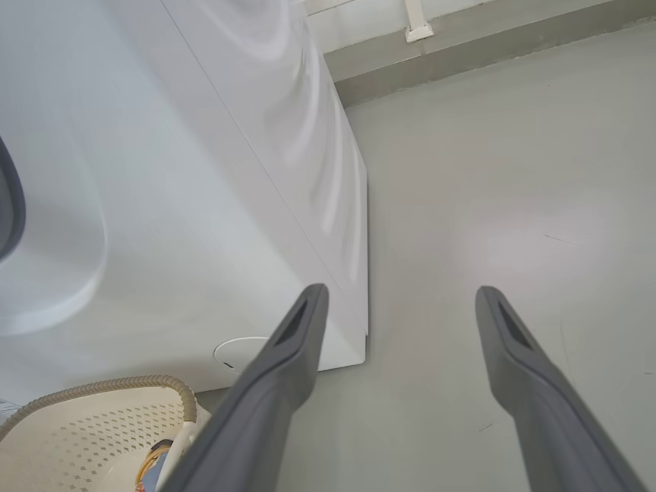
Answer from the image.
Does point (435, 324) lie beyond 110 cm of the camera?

No.

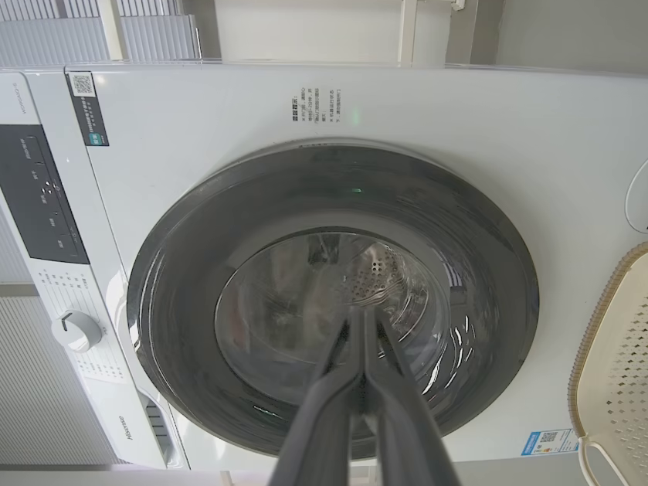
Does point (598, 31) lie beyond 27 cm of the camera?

Yes.

